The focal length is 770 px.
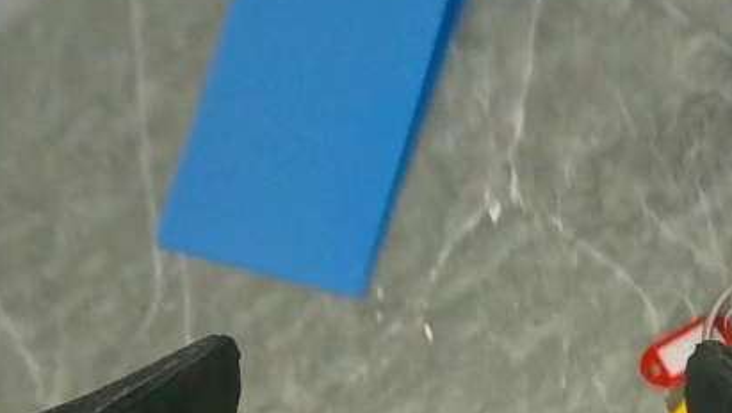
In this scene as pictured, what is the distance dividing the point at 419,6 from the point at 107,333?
283 mm

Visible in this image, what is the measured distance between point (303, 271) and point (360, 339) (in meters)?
0.06

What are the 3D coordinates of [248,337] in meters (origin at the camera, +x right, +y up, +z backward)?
(-0.067, -0.077, -0.466)

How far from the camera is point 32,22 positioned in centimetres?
66.3

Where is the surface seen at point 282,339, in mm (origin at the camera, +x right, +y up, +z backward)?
(-47, -77, -455)

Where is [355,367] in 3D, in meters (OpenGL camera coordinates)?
(-0.005, -0.089, -0.427)

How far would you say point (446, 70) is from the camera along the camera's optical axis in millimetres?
471

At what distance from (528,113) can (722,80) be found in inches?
4.20

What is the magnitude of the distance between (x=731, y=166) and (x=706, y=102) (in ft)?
0.13

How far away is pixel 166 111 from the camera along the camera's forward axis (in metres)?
0.56

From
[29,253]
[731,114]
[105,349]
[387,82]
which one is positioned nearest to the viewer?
[731,114]

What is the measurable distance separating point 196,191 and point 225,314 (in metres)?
0.09

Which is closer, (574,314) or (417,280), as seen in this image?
(574,314)

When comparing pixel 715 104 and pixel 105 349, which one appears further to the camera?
pixel 105 349

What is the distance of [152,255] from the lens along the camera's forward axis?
1.712 ft

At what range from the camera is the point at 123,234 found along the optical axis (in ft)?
1.77

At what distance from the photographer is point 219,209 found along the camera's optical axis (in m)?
0.51

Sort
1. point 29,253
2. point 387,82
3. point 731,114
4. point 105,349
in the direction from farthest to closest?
point 29,253 > point 105,349 > point 387,82 > point 731,114

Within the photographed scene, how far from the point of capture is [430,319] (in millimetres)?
417

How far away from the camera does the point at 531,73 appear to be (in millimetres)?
443

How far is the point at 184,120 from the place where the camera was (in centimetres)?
55.3

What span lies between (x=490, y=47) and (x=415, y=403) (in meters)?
0.21

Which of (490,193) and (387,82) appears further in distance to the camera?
(387,82)
